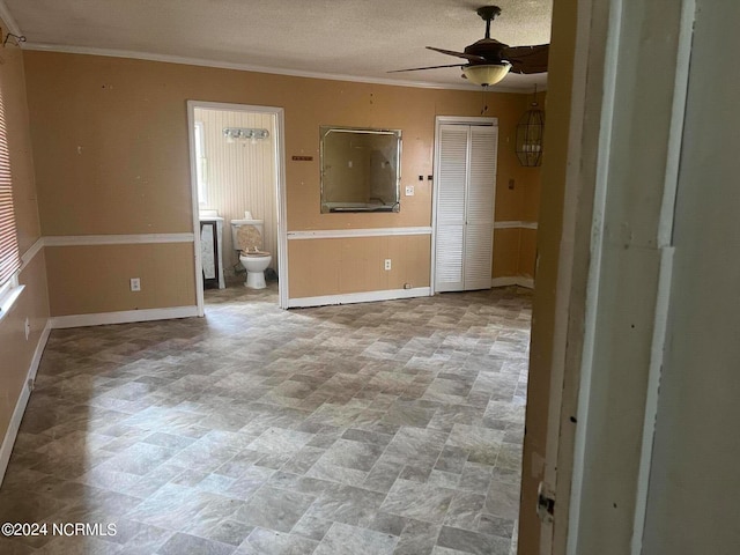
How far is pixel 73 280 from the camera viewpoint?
4781 mm

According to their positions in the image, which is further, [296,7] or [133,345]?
[133,345]

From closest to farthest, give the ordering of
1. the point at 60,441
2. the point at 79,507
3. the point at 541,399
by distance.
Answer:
the point at 541,399 < the point at 79,507 < the point at 60,441

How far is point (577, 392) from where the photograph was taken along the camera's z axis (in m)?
0.47

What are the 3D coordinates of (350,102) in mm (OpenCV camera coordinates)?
(-211, -1938, 5664)

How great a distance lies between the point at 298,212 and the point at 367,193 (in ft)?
2.86

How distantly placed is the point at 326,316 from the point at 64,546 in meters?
3.54

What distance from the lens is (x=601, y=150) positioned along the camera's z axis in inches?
16.7

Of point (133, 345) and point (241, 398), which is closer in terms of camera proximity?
point (241, 398)

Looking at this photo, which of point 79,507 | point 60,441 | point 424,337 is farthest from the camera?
point 424,337

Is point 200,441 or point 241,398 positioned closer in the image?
point 200,441

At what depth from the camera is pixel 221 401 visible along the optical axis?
10.9 feet

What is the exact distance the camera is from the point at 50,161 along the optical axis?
4594mm

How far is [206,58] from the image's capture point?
16.0 feet

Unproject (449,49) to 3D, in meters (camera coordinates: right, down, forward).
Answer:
(0.69, -2.00, 4.49)

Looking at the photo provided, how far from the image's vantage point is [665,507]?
0.43 metres

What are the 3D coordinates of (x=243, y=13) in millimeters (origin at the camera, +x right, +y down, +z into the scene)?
(-864, -1802, 3492)

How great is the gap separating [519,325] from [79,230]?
14.2 feet

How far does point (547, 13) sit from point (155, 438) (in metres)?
3.65

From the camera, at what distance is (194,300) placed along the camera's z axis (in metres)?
5.27

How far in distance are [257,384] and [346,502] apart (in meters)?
1.48

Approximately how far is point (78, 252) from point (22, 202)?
3.52ft

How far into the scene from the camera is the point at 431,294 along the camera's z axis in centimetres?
643
